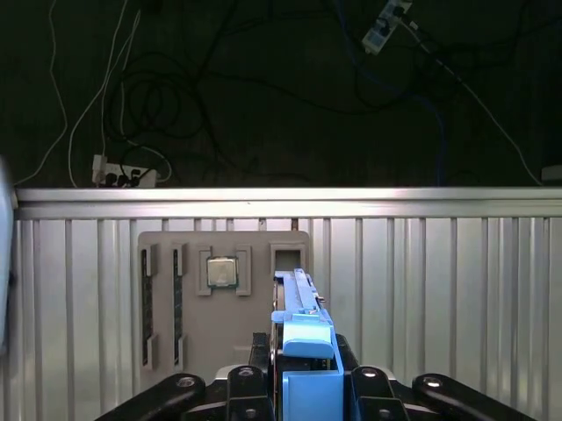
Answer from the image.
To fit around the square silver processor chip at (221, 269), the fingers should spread 3.5 centimetres.
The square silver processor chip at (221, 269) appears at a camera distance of 40.9 centimetres.
